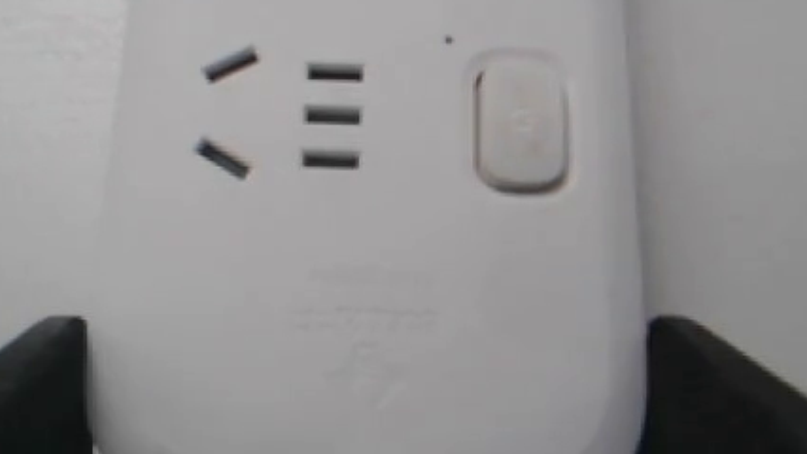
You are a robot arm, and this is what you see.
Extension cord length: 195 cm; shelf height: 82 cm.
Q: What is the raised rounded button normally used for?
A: It is normally pressed to turn the power on or off.
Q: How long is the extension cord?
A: The extension cord is 195 cm long.
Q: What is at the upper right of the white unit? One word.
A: Button
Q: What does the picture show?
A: A close view of a white power outlet unit with slots and a button, on a pale surface, with dark gripper fingers at the lower edges.
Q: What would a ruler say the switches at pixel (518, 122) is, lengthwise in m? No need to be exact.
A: 0.02 meters
